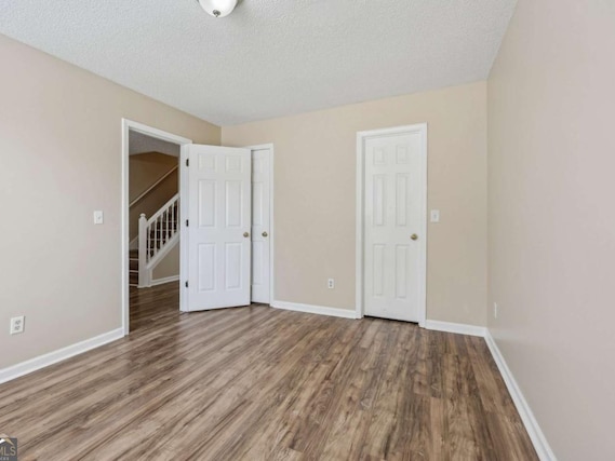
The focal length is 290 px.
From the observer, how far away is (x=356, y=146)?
3.37 m

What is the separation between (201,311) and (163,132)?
84.5 inches

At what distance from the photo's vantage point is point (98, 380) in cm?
196

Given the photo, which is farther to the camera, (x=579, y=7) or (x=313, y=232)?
(x=313, y=232)

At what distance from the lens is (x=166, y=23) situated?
6.30 feet

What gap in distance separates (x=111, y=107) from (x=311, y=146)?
2103 mm

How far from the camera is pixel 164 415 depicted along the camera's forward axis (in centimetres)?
161

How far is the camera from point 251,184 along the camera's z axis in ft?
13.0

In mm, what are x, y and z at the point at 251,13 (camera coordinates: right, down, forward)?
(-361, -1379, 1851)

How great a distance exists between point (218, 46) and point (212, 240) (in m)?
2.15

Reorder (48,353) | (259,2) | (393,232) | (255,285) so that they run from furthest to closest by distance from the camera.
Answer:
(255,285)
(393,232)
(48,353)
(259,2)

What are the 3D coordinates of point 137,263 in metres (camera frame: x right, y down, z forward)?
(-3.18, 0.63, 5.34)

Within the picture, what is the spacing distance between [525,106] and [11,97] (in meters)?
3.32

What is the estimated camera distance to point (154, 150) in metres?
5.73

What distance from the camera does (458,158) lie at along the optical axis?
295 centimetres

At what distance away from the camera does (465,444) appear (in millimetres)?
1457

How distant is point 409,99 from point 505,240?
1776mm

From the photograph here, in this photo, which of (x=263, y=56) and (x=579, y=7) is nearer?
(x=579, y=7)

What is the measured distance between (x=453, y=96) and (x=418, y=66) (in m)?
0.63

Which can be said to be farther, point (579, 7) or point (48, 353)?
point (48, 353)

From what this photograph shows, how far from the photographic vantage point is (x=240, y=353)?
242 cm

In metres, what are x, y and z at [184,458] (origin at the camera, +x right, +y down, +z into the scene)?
(-0.56, 1.04, 1.31)

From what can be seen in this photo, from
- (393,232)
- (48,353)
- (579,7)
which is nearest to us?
(579,7)
